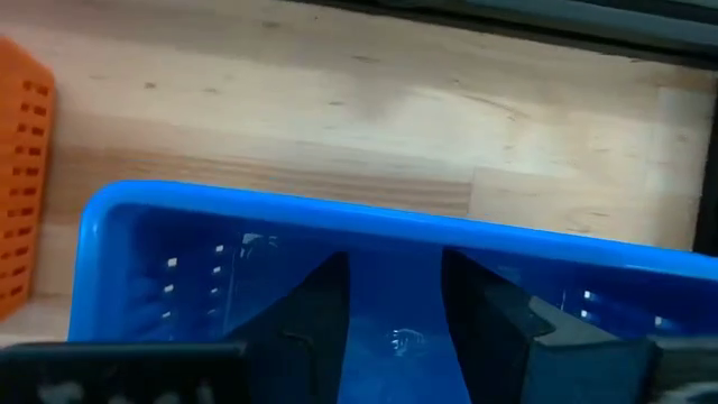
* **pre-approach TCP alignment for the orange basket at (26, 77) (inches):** 4.8 left, 2.1 up
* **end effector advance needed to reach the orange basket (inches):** 1.2
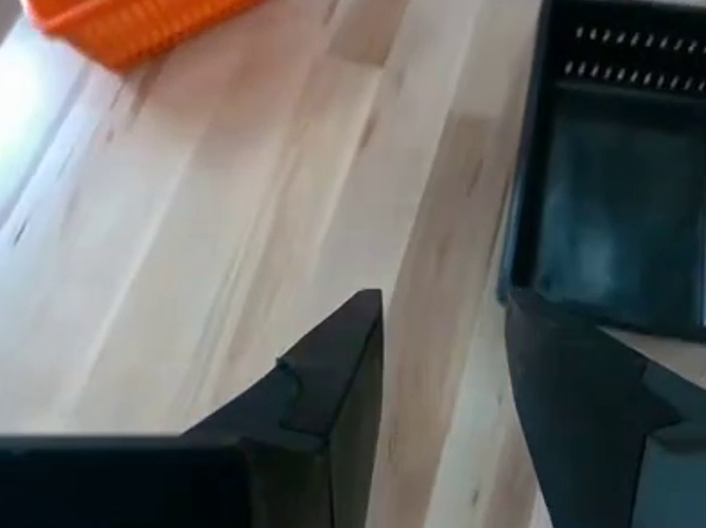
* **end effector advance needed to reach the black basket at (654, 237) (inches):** 7.0
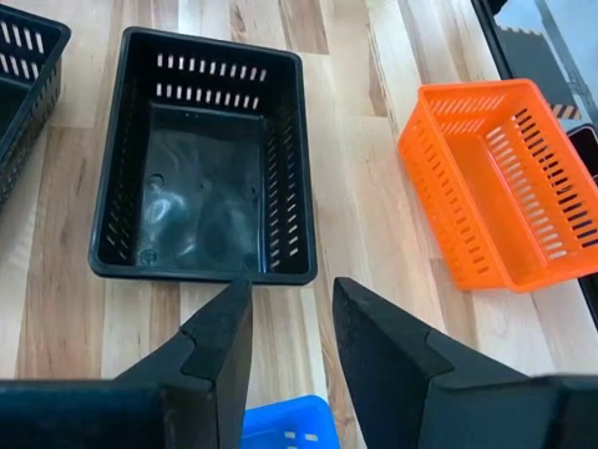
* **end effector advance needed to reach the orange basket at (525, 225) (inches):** 8.5
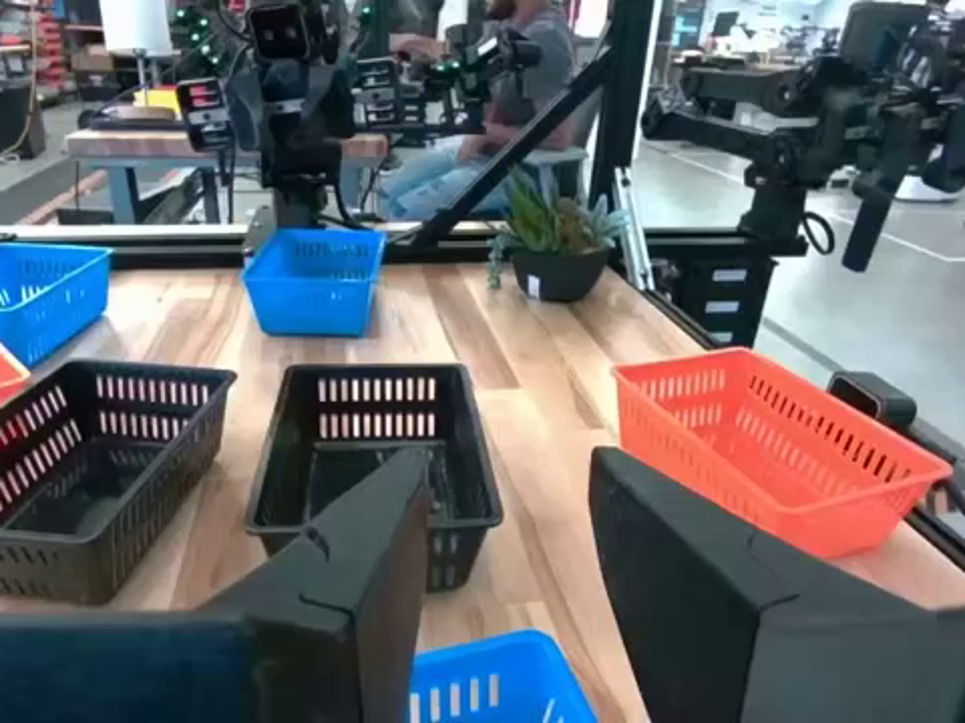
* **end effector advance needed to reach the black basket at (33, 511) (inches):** 8.3
